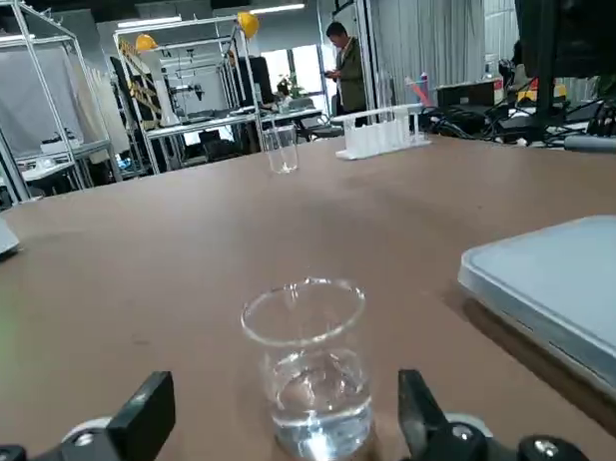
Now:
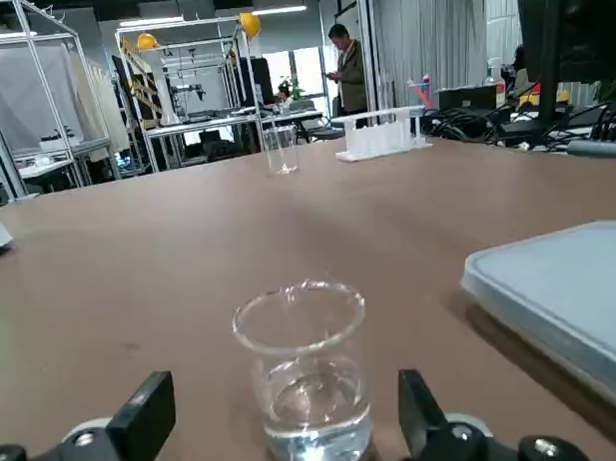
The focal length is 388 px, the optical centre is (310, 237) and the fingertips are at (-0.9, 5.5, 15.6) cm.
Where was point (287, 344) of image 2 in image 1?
[292, 337]
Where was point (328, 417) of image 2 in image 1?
[332, 406]
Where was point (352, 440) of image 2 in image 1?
[355, 426]
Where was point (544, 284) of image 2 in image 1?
[539, 280]
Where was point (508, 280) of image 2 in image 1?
[505, 277]
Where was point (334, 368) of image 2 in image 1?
[337, 361]
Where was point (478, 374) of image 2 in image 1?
[476, 367]
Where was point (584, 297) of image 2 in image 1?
[579, 292]
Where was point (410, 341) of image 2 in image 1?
[409, 335]
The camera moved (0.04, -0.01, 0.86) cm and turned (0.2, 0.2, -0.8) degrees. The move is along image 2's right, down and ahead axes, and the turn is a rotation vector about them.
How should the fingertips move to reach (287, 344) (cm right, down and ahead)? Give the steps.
In image 1: (292, 337)
Lens distortion: small
Without the rotation = (292, 337) rotated by (-0.2, -0.2, 0.8) degrees = (289, 338)
Disparity in y = 338 − 344 = -6 px, too small to triangulate
Depth by eye ≈ 18.7 cm
Right of the camera = (x − centre x) × depth / focal length = (287 − 310) × 18.7 / 388 = -1.1 cm
Down from the camera = (y − centre y) × depth / focal length = (344 − 237) × 18.7 / 388 = 5.2 cm
From the fingertips = (right, down, depth) − fingertips = (-1.1, 5.2, 18.7) − (-0.9, 5.5, 15.6) = (-0.2, -0.3, 3.1) cm
Between the fingers? no
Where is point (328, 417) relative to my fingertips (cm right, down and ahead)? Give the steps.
In image 1: (332, 406)
Lens distortion: small
Without the rotation = (332, 406) rotated by (-0.2, -0.2, 0.8) degrees = (328, 408)
Disparity in y = 408 − 417 = -9 px, too small to triangulate
Depth by eye ≈ 17.1 cm
Right of the camera = (x − centre x) × depth / focal length = (328 − 310) × 17.1 / 388 = 0.8 cm
Down from the camera = (y − centre y) × depth / focal length = (417 − 237) × 17.1 / 388 = 7.9 cm
From the fingertips = (right, down, depth) − fingertips = (0.8, 7.9, 17.1) − (-0.9, 5.5, 15.6) = (1.7, 2.4, 1.5) cm
Between the fingers? no
